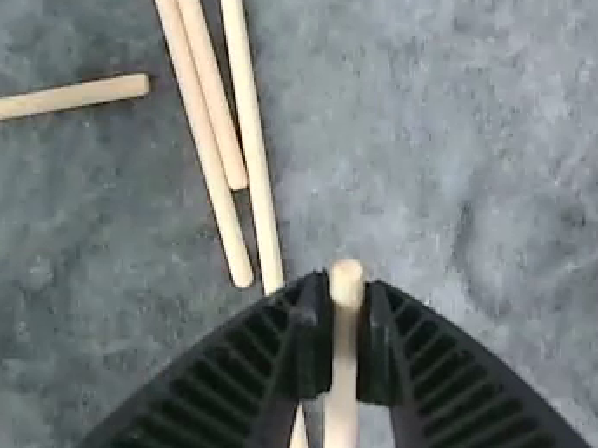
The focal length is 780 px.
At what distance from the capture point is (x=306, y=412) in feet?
0.75

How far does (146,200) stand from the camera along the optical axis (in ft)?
0.74

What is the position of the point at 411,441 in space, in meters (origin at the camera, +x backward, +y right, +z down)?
(-0.095, 0.014, 0.026)

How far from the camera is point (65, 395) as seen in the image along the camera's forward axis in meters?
0.23

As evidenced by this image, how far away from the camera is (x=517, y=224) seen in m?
0.21

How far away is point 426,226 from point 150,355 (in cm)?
8.5

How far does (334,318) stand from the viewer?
12.8 centimetres

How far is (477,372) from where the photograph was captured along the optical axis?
0.10 meters

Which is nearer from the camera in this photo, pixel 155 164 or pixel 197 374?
pixel 197 374

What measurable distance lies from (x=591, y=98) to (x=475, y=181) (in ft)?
0.13

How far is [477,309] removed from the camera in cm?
21.9

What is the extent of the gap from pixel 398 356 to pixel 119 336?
13.8 cm

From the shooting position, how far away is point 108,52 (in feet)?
0.73

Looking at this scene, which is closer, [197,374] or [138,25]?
[197,374]

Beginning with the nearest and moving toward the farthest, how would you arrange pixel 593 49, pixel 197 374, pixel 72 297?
pixel 197 374 < pixel 593 49 < pixel 72 297

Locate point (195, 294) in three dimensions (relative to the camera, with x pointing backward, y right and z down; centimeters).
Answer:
(-22.7, -2.9, 2.0)

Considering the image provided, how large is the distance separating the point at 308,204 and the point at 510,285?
0.06 m

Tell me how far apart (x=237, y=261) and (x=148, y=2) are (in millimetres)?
75

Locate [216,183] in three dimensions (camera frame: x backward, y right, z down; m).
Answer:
(-0.219, -0.022, -0.011)

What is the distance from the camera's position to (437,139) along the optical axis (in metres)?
0.21

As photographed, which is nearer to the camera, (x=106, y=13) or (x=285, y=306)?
(x=285, y=306)

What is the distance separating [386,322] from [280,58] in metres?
0.12

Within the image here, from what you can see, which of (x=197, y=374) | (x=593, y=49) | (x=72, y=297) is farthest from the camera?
(x=72, y=297)
